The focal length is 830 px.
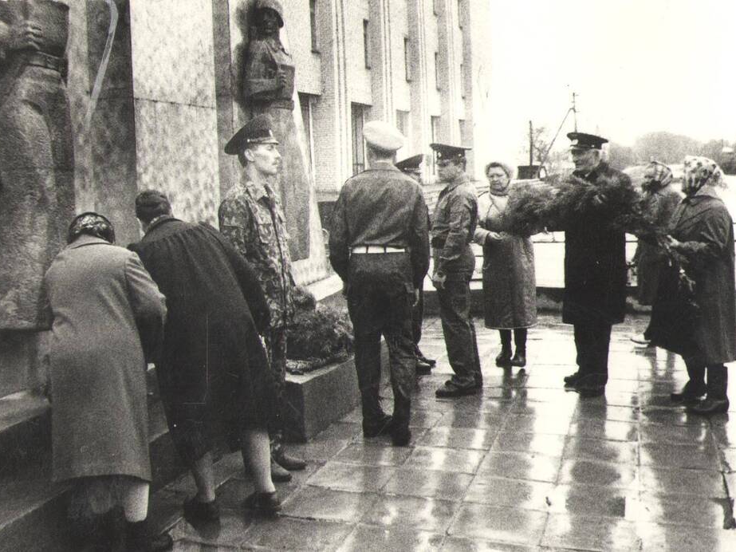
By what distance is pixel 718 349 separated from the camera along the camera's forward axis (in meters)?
5.72

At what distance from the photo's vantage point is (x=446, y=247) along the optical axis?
6461 millimetres

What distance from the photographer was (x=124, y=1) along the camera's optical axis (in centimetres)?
537

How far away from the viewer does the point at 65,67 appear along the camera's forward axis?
4355mm

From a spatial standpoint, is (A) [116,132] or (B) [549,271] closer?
(A) [116,132]

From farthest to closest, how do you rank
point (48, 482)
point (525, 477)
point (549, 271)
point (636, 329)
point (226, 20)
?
point (549, 271) > point (636, 329) > point (226, 20) > point (525, 477) > point (48, 482)

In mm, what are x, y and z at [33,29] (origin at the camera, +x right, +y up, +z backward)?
(-1610, 1186, -4015)

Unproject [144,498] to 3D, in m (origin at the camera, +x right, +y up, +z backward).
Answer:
(-0.98, -0.98, -3.67)

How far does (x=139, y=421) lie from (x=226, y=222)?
4.45ft

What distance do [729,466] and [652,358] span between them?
10.3 ft

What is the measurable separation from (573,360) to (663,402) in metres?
1.59

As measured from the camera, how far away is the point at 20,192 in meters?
4.01

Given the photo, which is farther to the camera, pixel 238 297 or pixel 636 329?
pixel 636 329

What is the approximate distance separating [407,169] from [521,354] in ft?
6.53

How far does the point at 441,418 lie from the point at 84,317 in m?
3.16

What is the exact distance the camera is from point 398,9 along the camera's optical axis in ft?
35.6

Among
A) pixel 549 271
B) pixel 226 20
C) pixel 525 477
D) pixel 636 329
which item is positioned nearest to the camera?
pixel 525 477

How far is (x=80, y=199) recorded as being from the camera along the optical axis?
4.99 m

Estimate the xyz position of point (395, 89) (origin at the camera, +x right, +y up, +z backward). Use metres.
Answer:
(0.39, 2.59, -11.57)

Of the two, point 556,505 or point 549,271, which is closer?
point 556,505

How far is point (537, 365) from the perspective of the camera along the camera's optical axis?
7.66 m

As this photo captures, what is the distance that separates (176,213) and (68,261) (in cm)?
237

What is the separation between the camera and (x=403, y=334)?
5414 millimetres
